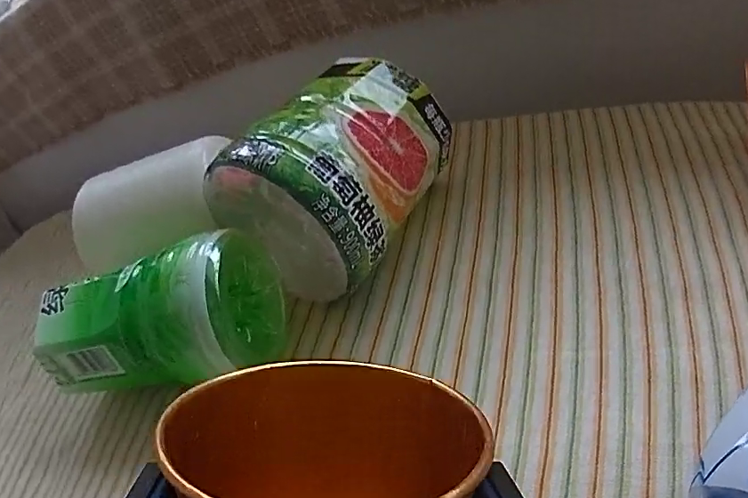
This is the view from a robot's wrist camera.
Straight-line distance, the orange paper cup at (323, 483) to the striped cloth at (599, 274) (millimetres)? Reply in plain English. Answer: The direct distance between the orange paper cup at (323, 483) and the striped cloth at (599, 274) works out to 143 mm.
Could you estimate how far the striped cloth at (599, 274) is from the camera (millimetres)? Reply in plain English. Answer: The image puts the striped cloth at (599, 274) at a depth of 204 mm.
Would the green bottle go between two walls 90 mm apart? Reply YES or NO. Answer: YES.
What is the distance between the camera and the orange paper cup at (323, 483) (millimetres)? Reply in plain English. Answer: The z-distance from the camera to the orange paper cup at (323, 483) is 146 mm.
